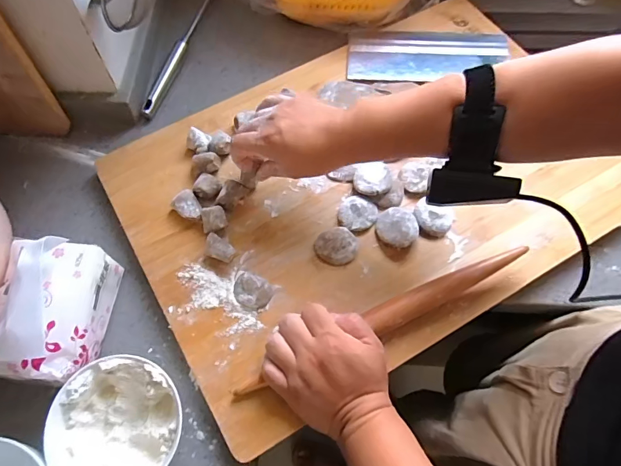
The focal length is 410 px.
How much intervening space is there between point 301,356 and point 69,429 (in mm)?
214

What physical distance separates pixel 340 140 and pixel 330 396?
226mm

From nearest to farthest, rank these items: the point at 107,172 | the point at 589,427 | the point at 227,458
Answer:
1. the point at 589,427
2. the point at 227,458
3. the point at 107,172

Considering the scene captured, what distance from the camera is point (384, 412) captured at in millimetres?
341

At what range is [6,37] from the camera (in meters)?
0.390

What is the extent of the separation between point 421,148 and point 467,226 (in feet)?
0.464

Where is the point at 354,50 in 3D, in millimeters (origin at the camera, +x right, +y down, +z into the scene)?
(57, -250, 569)

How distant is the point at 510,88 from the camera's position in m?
0.319

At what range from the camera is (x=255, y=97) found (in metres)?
0.526

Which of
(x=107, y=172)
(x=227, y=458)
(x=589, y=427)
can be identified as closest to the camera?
(x=589, y=427)

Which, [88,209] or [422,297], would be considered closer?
[422,297]

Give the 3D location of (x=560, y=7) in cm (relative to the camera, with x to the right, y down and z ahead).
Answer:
(38.3, -34.8, 67.8)

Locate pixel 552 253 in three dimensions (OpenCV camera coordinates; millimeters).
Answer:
(255, 22, 460)

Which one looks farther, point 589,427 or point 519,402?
point 519,402

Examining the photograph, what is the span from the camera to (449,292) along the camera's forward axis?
1.356 ft

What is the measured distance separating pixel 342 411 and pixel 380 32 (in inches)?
19.65

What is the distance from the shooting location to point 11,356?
0.298 m

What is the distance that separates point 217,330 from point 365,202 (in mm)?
212

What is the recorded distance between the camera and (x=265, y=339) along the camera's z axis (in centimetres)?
39.8

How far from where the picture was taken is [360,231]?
45.3 cm

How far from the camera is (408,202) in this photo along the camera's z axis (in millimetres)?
478

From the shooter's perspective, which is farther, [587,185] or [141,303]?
[587,185]

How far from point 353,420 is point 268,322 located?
0.120m
